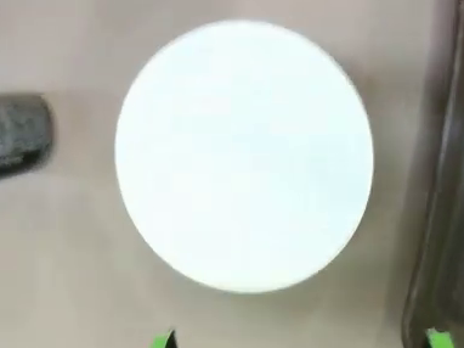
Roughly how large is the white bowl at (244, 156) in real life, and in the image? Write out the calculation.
Physical size: about 11.4 cm
Opposite edges: (244, 21), (244, 292)
Apparent size = 292 - 21 = 271 px
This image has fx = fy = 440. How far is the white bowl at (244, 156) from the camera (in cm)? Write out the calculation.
Depth = focal length * physical size / apparent size = 440 * 11.4 / 271 = 18.5 cm
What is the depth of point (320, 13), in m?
0.203
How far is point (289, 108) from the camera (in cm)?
17.0
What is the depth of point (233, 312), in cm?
25.2
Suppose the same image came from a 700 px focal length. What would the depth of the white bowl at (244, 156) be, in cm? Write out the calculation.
Depth = focal length * physical size / apparent size = 700 * 11.4 / 271 = 29.4 cm
